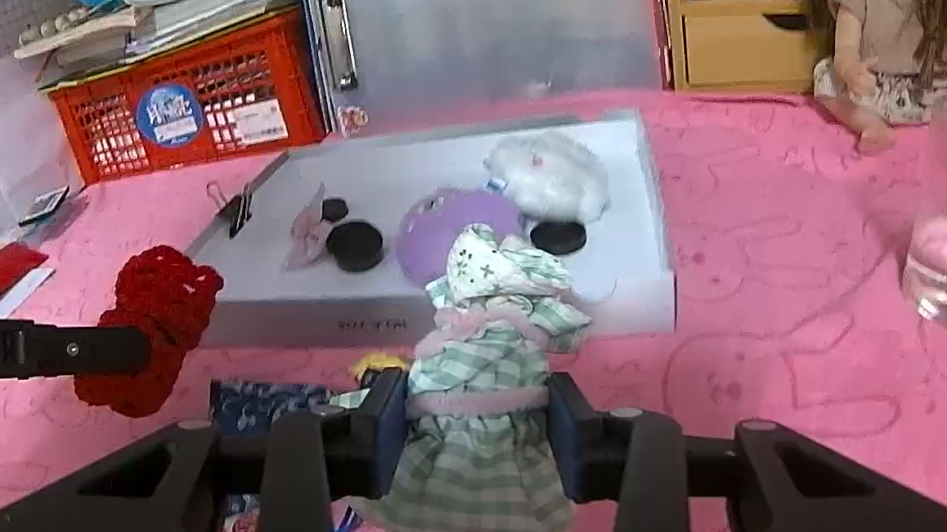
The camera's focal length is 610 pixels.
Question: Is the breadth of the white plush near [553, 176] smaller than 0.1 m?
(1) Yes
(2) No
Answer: (1) Yes

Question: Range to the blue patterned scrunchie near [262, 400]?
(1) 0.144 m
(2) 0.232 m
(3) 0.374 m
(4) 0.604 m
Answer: (2) 0.232 m

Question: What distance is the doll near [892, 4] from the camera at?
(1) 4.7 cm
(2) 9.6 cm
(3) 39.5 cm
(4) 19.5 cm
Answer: (3) 39.5 cm

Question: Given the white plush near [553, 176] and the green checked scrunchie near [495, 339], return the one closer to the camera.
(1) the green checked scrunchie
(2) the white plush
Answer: (1) the green checked scrunchie

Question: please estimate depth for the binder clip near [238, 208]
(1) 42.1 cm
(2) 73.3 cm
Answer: (1) 42.1 cm

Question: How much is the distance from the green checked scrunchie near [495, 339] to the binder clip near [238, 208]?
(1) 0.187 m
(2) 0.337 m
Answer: (2) 0.337 m

